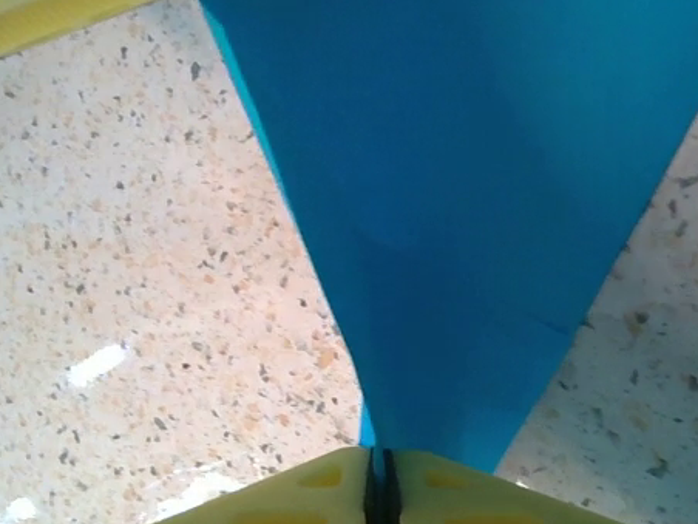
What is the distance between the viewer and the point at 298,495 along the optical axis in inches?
2.90

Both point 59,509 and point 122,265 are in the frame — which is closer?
point 122,265

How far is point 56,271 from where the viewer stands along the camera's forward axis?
0.186 m

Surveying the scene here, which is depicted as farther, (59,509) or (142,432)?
(59,509)

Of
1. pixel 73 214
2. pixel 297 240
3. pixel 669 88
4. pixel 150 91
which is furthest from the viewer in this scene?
pixel 73 214

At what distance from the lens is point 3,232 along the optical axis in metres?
0.201

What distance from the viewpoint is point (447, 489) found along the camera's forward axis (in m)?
0.075

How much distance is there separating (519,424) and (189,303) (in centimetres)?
8.8

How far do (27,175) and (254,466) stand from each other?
0.118 m

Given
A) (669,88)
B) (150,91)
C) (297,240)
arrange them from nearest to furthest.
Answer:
(669,88) → (297,240) → (150,91)

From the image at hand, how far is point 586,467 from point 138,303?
120 millimetres

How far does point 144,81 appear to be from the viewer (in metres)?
0.161

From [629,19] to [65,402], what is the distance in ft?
0.595

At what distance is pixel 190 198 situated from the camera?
15.4 centimetres

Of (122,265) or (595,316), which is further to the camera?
(122,265)

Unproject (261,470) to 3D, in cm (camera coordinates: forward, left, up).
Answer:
(14.7, 2.1, -5.0)

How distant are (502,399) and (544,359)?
11 millimetres

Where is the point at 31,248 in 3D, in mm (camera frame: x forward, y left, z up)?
(193, 100, 4)

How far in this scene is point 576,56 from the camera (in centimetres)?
9.9

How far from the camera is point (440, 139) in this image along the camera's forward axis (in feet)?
0.363

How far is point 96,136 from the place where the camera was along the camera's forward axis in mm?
173

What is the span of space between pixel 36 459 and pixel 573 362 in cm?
17.5

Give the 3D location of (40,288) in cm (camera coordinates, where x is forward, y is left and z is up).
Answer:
(19.1, 9.6, -0.8)
